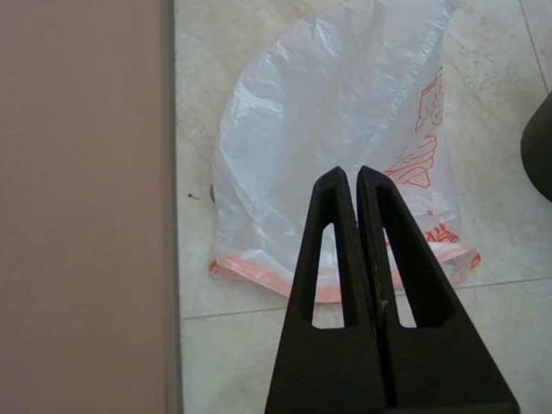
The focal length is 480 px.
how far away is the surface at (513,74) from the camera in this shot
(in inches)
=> The surface at (513,74) sits 31.5 inches from the camera.
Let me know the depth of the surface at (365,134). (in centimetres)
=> The estimated depth of the surface at (365,134) from the camera is 53.7 centimetres.
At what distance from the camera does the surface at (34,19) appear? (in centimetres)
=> The distance from the camera to the surface at (34,19) is 37.2 centimetres.
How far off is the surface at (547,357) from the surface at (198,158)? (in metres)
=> The segment joining the surface at (198,158) and the surface at (547,357) has a length of 0.589 metres.
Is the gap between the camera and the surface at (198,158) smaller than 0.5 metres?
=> No
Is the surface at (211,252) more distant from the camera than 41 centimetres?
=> Yes
